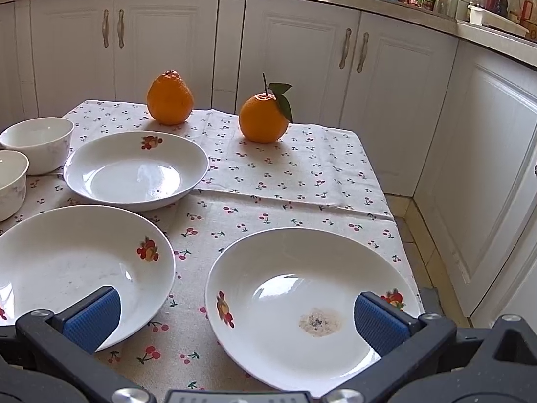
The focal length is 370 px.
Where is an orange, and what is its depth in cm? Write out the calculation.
Pixel: (170, 101)
Edges: (150, 113), (188, 87)
Apparent size = sqrt((188 - 150)^2 + (113 - 87)^2) = 46 px
Real size: about 8.0 cm
Depth = focal length * real size / apparent size = 370 * 8.0 / 46 = 64.3 cm
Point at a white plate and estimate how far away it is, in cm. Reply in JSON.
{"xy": [59, 255], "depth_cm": 32.8}
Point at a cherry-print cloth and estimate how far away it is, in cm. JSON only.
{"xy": [314, 178], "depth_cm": 52.5}
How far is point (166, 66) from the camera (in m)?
1.22
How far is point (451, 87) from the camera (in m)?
1.09
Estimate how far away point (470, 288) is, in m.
0.88
